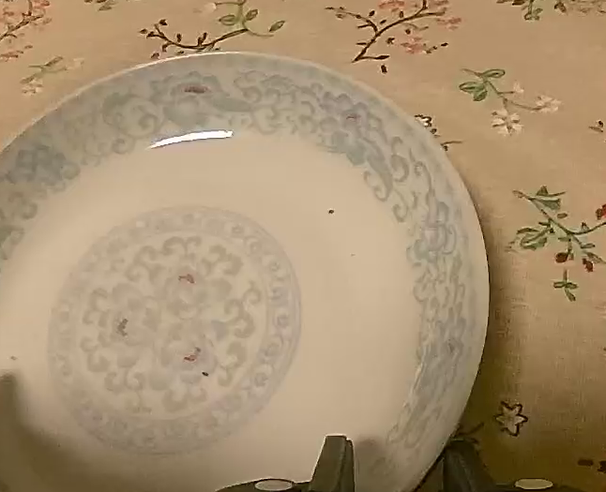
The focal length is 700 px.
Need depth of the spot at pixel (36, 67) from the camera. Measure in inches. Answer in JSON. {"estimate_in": 12.1}
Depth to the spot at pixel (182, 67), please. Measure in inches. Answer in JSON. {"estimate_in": 8.4}
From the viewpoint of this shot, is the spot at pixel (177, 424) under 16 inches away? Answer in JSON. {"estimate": true}
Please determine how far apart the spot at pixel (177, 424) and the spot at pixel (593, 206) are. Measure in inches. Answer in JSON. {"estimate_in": 5.9}
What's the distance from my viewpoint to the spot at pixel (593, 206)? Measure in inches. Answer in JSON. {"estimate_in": 8.7}
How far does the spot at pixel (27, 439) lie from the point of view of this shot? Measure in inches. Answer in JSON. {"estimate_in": 7.0}
